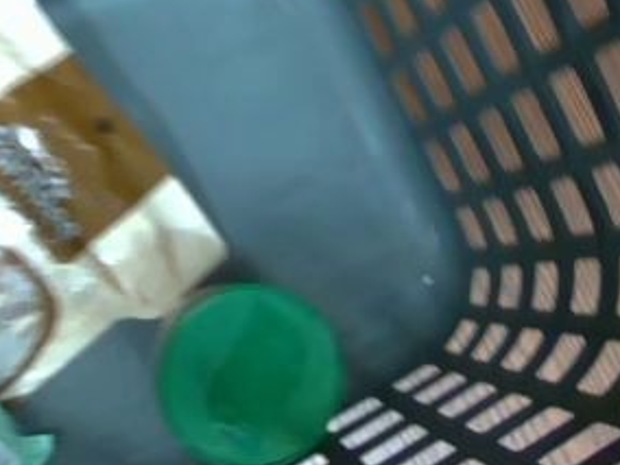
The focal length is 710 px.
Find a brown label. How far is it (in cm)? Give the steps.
Position in the image: (49, 140)
Edges: (7, 92), (116, 220)
Size in pixels = √((116 - 7)² + (220 - 92)²) = 168 px
Physical size ≈ 6.8 cm
Depth = focal length × physical size / size in pixels = 710 × 6.8 / 168 = 28.7 cm
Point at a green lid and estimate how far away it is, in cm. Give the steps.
Position in the image: (252, 385)
Edges: (158, 378), (343, 378)
Size in pixels = 343 - 158 = 185 px
Physical size ≈ 6.6 cm
Depth = focal length × physical size / size in pixels = 710 × 6.6 / 185 = 25.3 cm
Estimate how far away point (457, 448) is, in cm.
24.9
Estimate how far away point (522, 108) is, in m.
0.258
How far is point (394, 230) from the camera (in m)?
0.350
